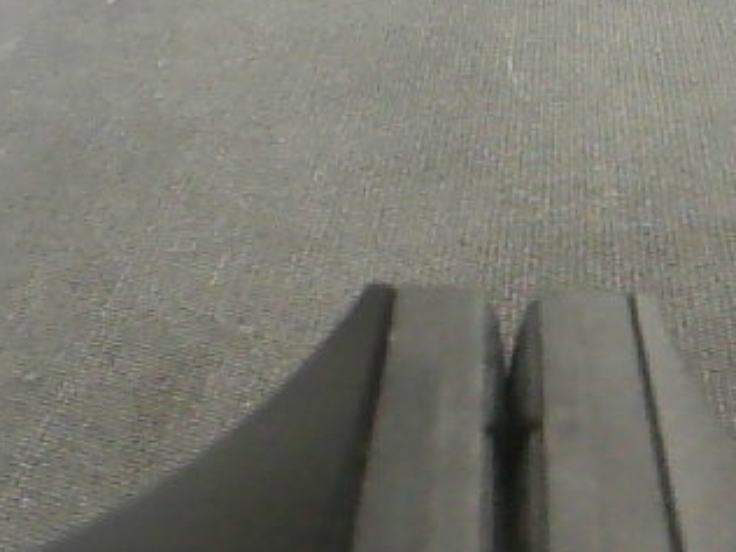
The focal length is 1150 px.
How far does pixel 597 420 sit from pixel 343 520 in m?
0.024

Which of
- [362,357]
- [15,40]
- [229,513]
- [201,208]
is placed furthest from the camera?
[15,40]

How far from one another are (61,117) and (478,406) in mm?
334

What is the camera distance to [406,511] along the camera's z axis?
0.269 ft

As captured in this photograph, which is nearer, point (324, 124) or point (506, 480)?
point (506, 480)

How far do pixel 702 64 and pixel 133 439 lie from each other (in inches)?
9.19

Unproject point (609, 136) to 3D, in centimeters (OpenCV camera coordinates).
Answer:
(7.7, -4.4, 35.9)

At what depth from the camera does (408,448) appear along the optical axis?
8.9 centimetres

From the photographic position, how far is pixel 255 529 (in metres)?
0.078

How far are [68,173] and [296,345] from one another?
0.383 ft

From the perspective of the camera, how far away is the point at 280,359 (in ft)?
0.970

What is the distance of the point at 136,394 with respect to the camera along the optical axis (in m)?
0.289

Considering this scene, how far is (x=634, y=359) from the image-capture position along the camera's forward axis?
0.101 meters

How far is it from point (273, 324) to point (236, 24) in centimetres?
18.3

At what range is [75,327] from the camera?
0.311 meters

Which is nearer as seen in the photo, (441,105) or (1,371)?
(1,371)

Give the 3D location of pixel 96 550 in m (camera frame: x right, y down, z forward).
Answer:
(-0.016, 0.017, 0.076)

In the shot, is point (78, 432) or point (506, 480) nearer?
point (506, 480)

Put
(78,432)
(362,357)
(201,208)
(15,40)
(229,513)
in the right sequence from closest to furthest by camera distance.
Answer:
(229,513) < (362,357) < (78,432) < (201,208) < (15,40)

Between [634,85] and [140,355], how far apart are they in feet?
0.622

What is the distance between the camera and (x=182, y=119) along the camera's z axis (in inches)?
15.41

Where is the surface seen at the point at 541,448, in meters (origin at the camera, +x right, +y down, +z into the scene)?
(0.013, 0.013, 0.090)

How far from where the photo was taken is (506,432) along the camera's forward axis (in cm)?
9.6
